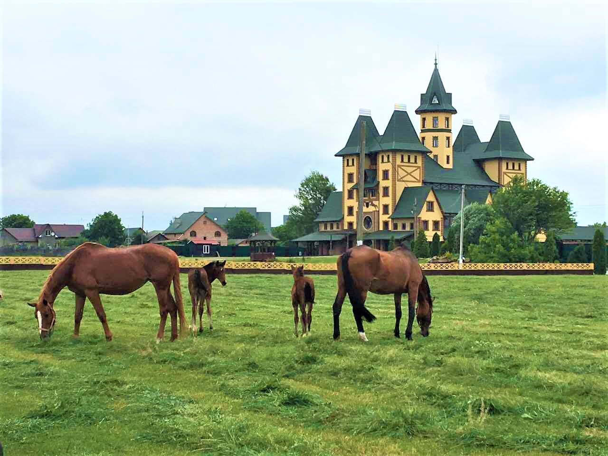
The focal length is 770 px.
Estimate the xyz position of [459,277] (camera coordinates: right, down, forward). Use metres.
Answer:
(8.57, 2.74, 42.75)

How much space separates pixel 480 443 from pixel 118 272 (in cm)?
953

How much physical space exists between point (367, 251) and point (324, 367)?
3950 mm

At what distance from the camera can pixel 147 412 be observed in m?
9.27

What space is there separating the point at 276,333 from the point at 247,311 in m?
5.94

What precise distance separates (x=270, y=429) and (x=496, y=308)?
1758cm

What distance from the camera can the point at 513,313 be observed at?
22.7 m

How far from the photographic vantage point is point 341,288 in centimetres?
1546

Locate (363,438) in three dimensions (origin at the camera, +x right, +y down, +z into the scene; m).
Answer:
(0.63, 2.23, 8.20)

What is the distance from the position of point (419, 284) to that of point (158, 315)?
315 inches

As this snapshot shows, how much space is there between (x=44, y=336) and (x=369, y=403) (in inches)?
322

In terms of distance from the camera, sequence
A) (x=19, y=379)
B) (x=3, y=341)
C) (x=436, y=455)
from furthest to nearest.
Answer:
(x=3, y=341) > (x=19, y=379) > (x=436, y=455)

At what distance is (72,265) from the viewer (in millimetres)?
15680

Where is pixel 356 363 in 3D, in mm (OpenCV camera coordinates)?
(830, 2157, 12344)

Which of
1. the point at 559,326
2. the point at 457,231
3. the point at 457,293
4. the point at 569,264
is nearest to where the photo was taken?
the point at 559,326

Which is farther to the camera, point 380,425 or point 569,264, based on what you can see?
point 569,264

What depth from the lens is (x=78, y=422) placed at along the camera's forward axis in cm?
885

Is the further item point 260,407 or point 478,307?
point 478,307

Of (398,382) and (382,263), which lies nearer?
(398,382)

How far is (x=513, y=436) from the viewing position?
8086 mm

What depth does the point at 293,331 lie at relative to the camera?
653 inches

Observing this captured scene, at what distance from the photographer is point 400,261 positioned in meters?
16.0

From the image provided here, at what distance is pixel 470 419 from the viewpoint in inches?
344
